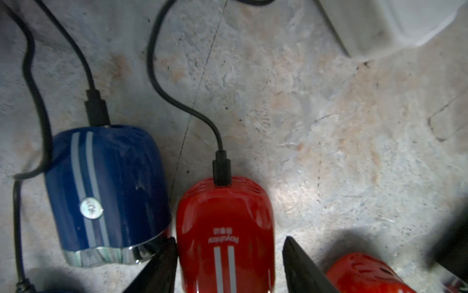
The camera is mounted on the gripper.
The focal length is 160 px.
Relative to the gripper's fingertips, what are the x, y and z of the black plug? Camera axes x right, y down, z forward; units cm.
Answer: (-0.5, -4.1, -0.7)
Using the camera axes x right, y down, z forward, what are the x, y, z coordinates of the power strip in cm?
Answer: (6.4, -4.7, 6.5)
